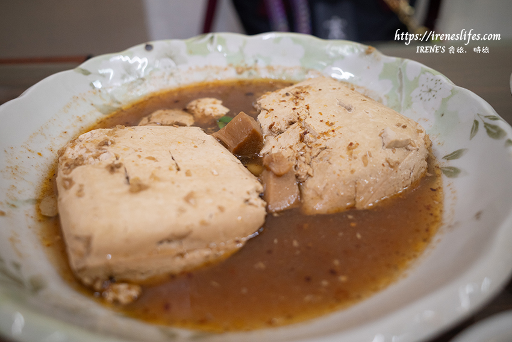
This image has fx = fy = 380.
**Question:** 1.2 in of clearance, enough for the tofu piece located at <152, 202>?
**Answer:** no

